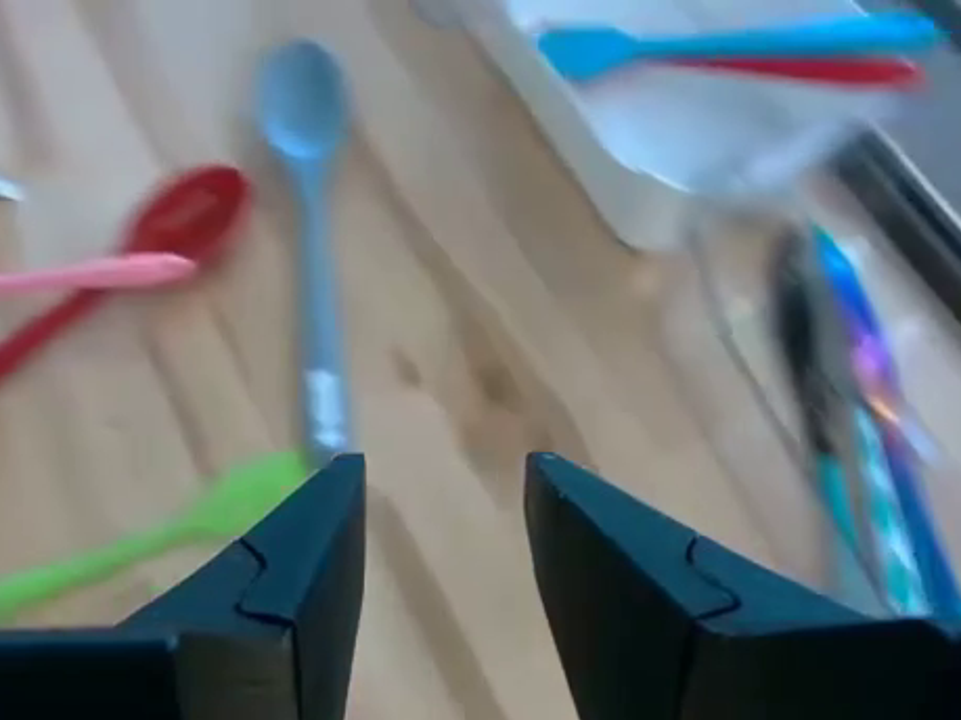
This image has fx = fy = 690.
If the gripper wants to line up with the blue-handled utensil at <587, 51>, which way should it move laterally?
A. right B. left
A
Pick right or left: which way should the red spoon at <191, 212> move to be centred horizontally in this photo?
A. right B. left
A
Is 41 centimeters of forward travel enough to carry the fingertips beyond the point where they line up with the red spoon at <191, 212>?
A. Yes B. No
A
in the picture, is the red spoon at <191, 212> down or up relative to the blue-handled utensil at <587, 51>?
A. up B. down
B
